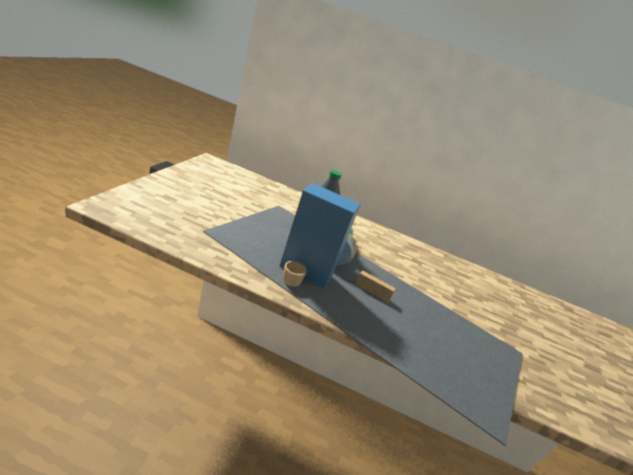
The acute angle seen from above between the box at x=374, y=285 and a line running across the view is 27 degrees.
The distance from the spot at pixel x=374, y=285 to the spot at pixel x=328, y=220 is 194 mm.
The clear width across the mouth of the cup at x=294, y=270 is 41 mm.
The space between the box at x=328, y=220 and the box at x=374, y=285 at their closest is 55 mm.
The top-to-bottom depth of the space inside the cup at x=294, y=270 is 31 mm.
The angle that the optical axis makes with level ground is 29 degrees.
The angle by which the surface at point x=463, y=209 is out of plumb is 0 degrees.
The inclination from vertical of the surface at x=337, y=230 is 0 degrees.
